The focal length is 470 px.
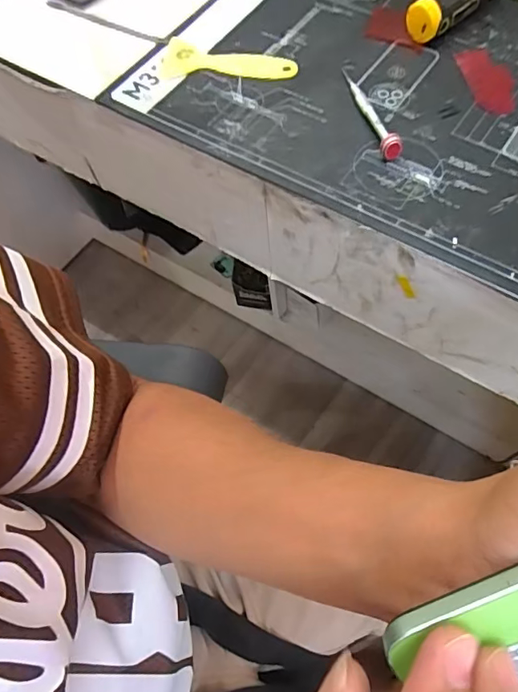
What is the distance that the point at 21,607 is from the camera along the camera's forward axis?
188 millimetres

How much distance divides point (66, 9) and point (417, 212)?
16.37 inches

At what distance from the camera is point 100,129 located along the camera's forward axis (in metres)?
0.53

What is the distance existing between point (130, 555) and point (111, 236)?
3.981ft

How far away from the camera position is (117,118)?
49.2 centimetres

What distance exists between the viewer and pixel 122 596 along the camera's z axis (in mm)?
293

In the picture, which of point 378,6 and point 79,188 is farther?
point 79,188

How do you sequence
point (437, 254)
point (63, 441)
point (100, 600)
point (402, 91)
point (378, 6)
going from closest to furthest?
point (63, 441), point (100, 600), point (437, 254), point (402, 91), point (378, 6)

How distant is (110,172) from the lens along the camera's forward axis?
1.891 ft

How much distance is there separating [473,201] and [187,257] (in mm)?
979

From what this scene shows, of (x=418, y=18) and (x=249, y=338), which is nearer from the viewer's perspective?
(x=418, y=18)

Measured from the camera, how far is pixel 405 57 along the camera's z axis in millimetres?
494

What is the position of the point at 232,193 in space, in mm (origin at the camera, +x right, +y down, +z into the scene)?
(-19, -125, 466)

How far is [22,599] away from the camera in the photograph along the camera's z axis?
19.0 cm

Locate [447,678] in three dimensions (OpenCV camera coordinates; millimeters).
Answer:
(46, 82, 98)

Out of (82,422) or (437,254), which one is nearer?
(82,422)

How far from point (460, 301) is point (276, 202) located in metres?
0.18

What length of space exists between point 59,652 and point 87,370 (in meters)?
0.14

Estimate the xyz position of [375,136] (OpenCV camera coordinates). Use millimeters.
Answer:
(103, -166, 439)

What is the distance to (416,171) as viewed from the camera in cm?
41.5

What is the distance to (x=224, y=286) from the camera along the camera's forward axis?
50.56 inches

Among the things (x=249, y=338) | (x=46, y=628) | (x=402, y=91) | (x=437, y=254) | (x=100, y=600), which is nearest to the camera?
(x=46, y=628)

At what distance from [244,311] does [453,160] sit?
86.1 centimetres
